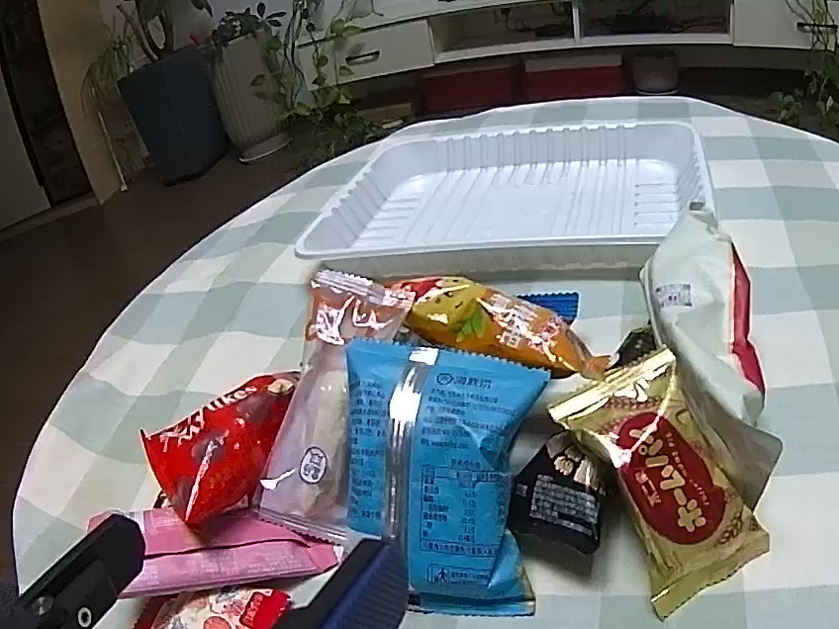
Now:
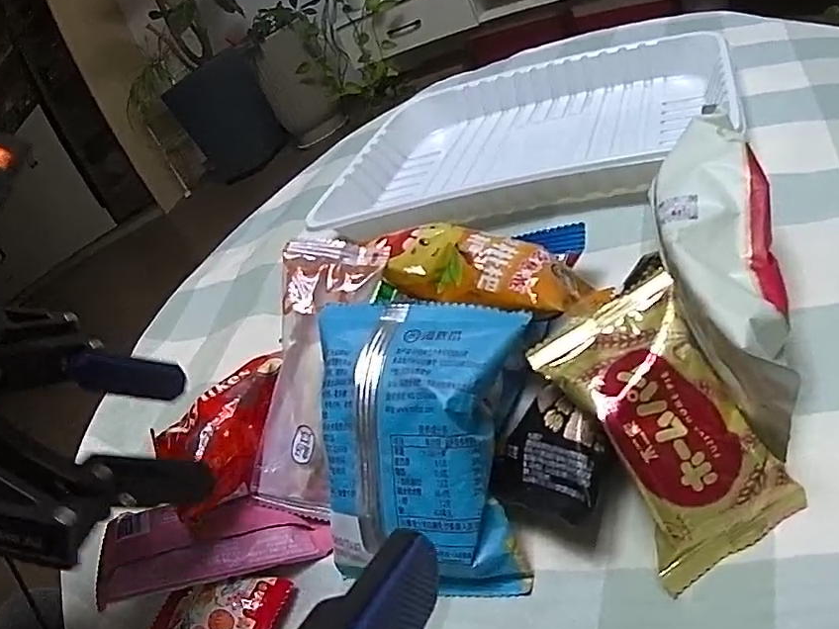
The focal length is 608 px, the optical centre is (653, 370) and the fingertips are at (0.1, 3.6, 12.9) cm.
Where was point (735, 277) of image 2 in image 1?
[722, 359]
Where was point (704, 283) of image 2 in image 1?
[702, 362]
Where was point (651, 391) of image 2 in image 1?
[657, 447]
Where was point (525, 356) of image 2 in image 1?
[546, 408]
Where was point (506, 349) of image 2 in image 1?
[530, 400]
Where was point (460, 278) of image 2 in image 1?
[482, 331]
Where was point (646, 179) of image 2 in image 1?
[628, 259]
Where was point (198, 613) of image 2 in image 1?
[191, 619]
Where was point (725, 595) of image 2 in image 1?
[705, 619]
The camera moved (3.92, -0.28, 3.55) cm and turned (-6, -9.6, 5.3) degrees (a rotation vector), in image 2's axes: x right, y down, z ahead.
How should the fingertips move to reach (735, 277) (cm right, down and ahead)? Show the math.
Match in image 1: (722, 359)
Lens distortion: small
Without the rotation = (722, 359) rotated by (6, 9.6, -5.3) degrees = (825, 282)
Disparity in x = 825 - 735 = 90 px
Pixels from centre = 825 - 653 = 172 px
Depth = (focal length * move right - pixels from centre * move ahead) / disparity = (608 * 3.92 - 172 * 3.55) / 90 = (2383.36 - 610.6) / 90 = 1772.76 / 90 = 19.7 cm
Right of the camera = (x - centre x) * depth / focal length = (735 - 653) * 19.7 / 608 = 2.7 cm
Down from the camera = (y - centre y) * depth / focal length = (277 - 370) * 19.7 / 608 = -3.0 cm
Offset = (right, down, depth) - fingertips = (2.7, -3.0, 19.7) - (0.1, 3.6, 12.9) = (2.6, -6.6, 6.8) cm
Between the fingers? no
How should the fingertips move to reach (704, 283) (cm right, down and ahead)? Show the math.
Match in image 1: (702, 362)
Lens distortion: small
Without the rotation = (702, 362) rotated by (6, 9.6, -5.3) degrees = (804, 287)
Disparity in x = 804 - 704 = 100 px
Pixels from centre = 804 - 653 = 151 px
Depth = (focal length * move right - pixels from centre * move ahead) / disparity = (608 * 3.92 - 151 * 3.55) / 100 = (2383.36 - 536.05) / 100 = 1847.31 / 100 = 18.5 cm
Right of the camera = (x - centre x) * depth / focal length = (704 - 653) * 18.5 / 608 = 1.6 cm
Down from the camera = (y - centre y) * depth / focal length = (283 - 370) * 18.5 / 608 = -2.6 cm
Offset = (right, down, depth) - fingertips = (1.6, -2.6, 18.5) - (0.1, 3.6, 12.9) = (1.5, -6.2, 5.6) cm
Between the fingers? no
